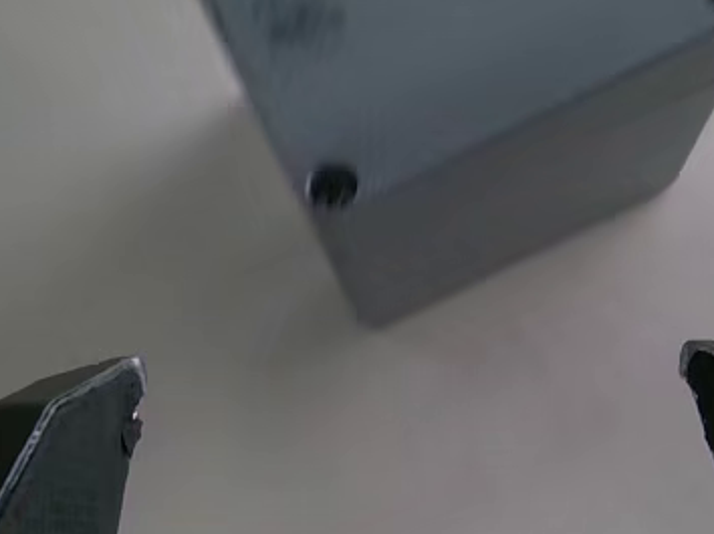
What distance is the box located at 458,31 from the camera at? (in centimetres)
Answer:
12.6 centimetres, roughly.
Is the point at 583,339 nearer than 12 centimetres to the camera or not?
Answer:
No
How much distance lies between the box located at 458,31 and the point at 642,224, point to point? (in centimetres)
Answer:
6.4 centimetres
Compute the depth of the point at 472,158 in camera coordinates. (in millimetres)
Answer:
Depth: 120 millimetres.
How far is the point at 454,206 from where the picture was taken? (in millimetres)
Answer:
The depth is 130 millimetres.
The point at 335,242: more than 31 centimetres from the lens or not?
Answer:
No
